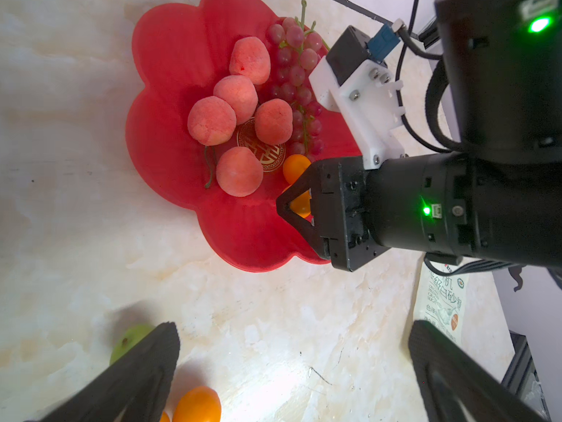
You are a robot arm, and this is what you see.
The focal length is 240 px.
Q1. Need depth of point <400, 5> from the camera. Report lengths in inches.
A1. Roughly 19.9 inches

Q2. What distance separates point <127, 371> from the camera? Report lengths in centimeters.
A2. Roughly 7.7 centimeters

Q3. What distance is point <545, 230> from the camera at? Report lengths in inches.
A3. Roughly 3.7 inches

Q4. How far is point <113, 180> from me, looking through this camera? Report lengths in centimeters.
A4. Roughly 19.3 centimeters

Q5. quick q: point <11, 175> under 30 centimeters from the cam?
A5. Yes

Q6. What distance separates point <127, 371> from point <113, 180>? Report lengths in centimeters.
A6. Roughly 15.7 centimeters

